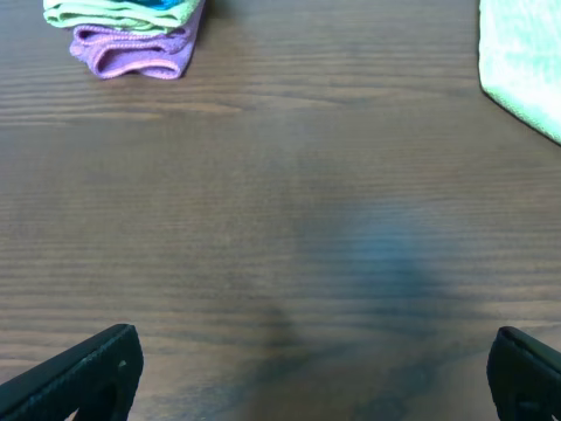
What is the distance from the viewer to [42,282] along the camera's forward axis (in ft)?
0.76

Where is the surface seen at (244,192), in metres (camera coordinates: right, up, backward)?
(-0.023, 0.012, -0.253)

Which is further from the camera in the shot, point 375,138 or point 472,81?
point 472,81

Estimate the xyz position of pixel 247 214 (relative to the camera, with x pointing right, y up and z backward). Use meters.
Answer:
(-0.020, -0.003, -0.243)

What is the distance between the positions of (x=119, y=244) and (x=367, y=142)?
0.580 feet

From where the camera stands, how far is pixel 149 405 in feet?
0.61

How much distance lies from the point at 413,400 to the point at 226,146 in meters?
0.20

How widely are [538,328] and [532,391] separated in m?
0.14

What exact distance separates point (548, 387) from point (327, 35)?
0.34 meters

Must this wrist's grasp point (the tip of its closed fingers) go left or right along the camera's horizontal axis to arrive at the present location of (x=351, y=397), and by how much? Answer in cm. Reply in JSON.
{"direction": "right", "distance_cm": 2.7}

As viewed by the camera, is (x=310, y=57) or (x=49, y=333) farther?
(x=310, y=57)

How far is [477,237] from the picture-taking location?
0.22m

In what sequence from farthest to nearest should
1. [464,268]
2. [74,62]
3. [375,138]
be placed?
1. [74,62]
2. [375,138]
3. [464,268]

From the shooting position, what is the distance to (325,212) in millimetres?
238

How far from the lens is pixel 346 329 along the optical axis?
0.20 m

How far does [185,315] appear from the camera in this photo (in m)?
0.21

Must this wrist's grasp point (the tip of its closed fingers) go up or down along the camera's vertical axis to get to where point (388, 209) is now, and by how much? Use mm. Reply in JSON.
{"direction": "up", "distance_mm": 34}

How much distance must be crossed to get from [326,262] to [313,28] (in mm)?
246

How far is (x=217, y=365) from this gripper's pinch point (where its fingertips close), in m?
0.11

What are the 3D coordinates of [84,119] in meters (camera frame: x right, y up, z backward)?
(-0.153, 0.071, -0.311)

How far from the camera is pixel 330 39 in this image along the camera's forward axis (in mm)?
345

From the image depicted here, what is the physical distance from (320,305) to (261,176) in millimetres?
99

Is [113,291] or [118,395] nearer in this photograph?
[118,395]

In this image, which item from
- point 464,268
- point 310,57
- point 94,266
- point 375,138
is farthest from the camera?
point 310,57

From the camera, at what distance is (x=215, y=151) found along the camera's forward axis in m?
0.28

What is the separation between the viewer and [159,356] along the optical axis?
0.20 metres

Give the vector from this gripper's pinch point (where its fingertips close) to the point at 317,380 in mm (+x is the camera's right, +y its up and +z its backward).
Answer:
(11, -49, -88)
